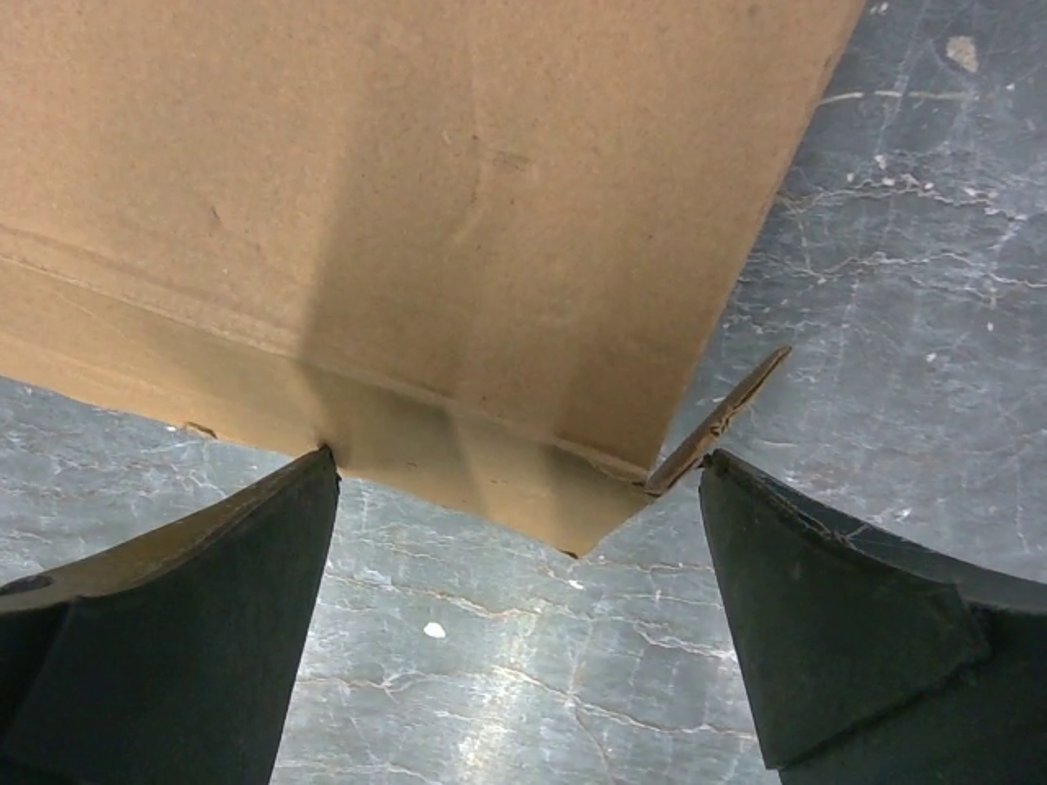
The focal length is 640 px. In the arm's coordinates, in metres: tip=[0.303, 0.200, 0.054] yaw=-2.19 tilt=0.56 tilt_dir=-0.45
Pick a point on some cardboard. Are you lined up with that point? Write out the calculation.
Cardboard: at (434, 237)
Where the gripper would land: (531, 402)
Gap right in the image ≈ -0.008 m
Gap up in the image ≈ 0.056 m
Image right, in the arm's axes = (cos(yaw), sin(yaw)) = (cos(-2.19), sin(-2.19)) = (-0.580, -0.814)
Image up, in the arm's axes = (-sin(yaw), cos(yaw)) = (0.814, -0.580)
Move = gap right · image right + gap up · image up = -0.008 · (-0.580, -0.814) + 0.056 · (0.814, -0.580) = (0.050, -0.026) m
New position = tip + move = (0.303, 0.200) + (0.050, -0.026) = (0.353, 0.174) m
Length of the move = √(0.050² + (-0.026)²) = 0.056 m
Lined up (within 0.02 m)? 0.056 ≥ 0.02, so no
